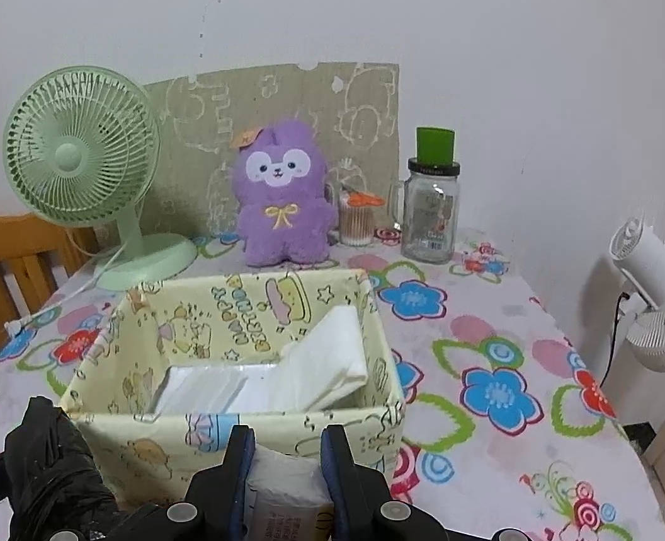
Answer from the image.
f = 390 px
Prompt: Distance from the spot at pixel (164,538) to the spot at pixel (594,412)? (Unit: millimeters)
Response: 374 millimeters

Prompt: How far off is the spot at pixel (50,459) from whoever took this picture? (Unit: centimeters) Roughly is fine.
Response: 10 centimeters

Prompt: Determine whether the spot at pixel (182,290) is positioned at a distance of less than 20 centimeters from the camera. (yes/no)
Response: no

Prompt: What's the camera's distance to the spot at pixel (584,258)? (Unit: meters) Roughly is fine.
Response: 0.70 meters

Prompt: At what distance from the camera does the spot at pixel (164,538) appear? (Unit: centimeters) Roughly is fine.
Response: 6 centimeters

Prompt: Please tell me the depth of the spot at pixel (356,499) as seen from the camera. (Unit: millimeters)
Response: 76 millimeters

